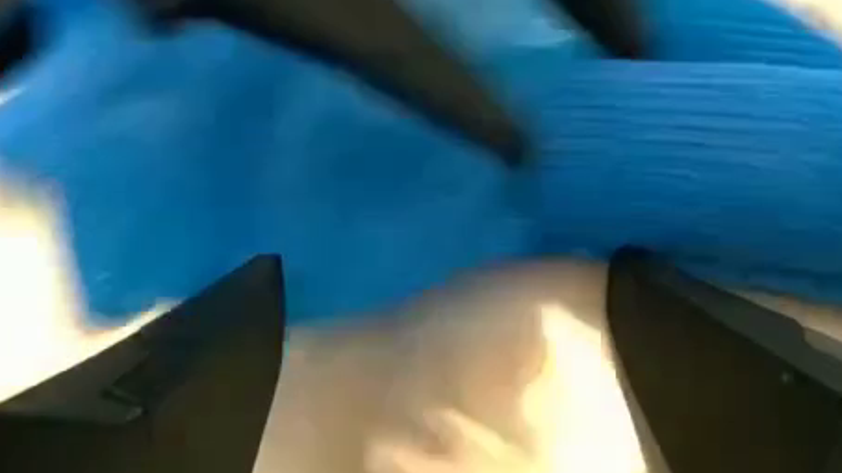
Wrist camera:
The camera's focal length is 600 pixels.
The bandage at (690,177) is the target. How far do I shift sideways and vertically to align? Use centimeters. Return JSON. Positive means left and down.
Answer: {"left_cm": -3.7, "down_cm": -2.3}
